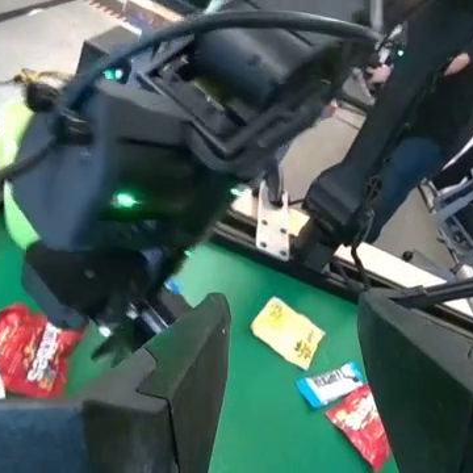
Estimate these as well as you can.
If the image were rotated 180 degrees in its own plane, which side of the red packet near column 355, row 415 would the red candy near column 28, row 346 be on, right or left?
right

Looking through the back of a transparency of this image, is the red candy near column 28, row 346 on the right or left of the red packet near column 355, row 415?
right

